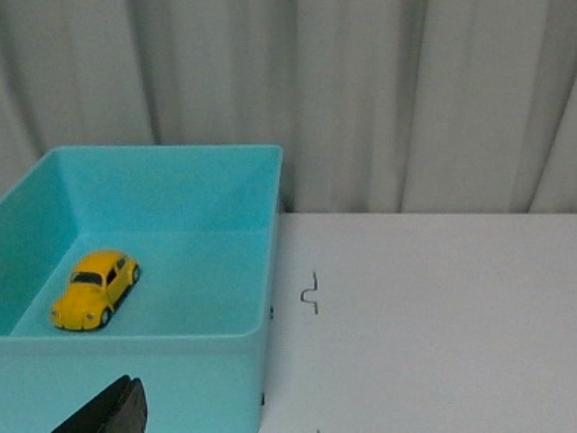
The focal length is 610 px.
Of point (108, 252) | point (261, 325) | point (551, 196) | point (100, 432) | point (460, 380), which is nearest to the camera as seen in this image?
point (100, 432)

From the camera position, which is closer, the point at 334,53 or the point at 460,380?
the point at 460,380

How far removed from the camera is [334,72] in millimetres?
587

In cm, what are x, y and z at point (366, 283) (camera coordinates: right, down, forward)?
(7.6, 6.4, 57.8)

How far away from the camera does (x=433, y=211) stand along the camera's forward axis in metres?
0.67

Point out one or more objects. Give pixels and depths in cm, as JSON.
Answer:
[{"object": "smooth turquoise bin", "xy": [220, 366], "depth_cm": 35.8}, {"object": "glossy yellow beetle toy", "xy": [93, 290], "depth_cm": 50.6}]

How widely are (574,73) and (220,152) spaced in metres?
0.36

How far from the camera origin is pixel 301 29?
0.57 meters

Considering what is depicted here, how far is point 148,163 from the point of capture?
2.014 feet

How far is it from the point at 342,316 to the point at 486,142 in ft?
0.79

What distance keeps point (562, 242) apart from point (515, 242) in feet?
0.17

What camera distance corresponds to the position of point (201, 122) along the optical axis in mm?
621

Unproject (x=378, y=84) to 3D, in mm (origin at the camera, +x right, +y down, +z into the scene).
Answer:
(88, -127, 589)

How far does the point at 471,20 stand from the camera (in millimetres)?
562

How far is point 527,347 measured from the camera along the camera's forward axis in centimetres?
49.3

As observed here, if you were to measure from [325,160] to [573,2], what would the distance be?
27.7 centimetres

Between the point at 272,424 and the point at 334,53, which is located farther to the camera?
the point at 334,53

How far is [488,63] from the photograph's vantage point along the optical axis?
0.58m
